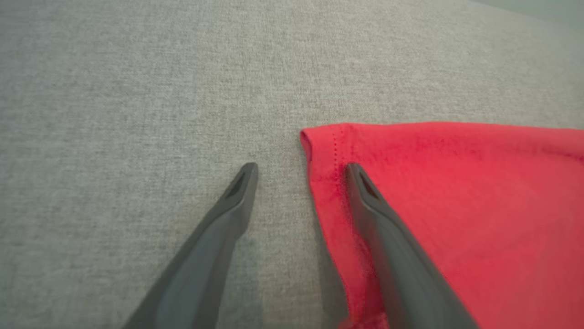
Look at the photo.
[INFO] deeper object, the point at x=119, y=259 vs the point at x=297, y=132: the point at x=297, y=132
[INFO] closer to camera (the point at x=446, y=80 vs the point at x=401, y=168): the point at x=401, y=168
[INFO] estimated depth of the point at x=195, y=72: 11 centimetres
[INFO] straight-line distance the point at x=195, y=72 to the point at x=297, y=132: 6 centimetres
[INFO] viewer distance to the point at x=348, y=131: 11 centimetres
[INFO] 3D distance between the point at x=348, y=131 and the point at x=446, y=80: 9 centimetres
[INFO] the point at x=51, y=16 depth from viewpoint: 11 centimetres
